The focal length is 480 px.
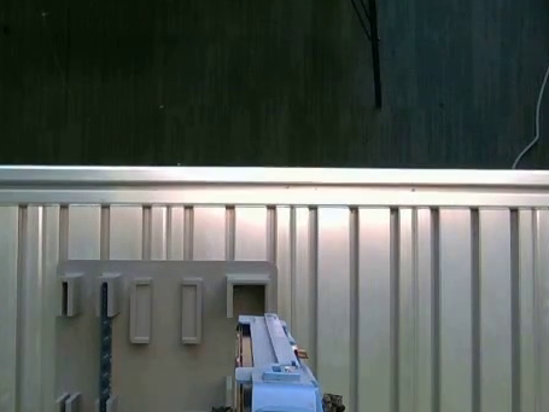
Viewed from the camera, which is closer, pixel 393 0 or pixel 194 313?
pixel 194 313

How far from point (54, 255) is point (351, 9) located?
1.165 meters

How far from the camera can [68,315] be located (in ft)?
1.404

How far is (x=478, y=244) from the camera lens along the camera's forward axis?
1.564 ft

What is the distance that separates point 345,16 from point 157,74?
54.1 centimetres

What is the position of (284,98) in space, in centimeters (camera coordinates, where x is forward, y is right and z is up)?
(130.9, 2.4, 29.0)

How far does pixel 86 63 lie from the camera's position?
1268 mm

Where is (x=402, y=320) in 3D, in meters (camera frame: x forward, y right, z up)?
(0.462, 0.122, -0.110)

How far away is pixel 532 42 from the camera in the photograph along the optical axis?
4.603 feet

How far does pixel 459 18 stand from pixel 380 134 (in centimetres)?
40.6

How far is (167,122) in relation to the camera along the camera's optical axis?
1274mm

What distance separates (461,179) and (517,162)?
101.9cm

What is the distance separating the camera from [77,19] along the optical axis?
4.182ft

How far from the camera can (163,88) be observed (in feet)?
4.201

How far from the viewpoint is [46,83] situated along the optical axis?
4.116 ft

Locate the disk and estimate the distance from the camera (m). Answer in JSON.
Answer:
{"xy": [268, 366], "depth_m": 0.153}

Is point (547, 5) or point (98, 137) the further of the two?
point (547, 5)

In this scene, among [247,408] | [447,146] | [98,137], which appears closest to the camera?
[247,408]
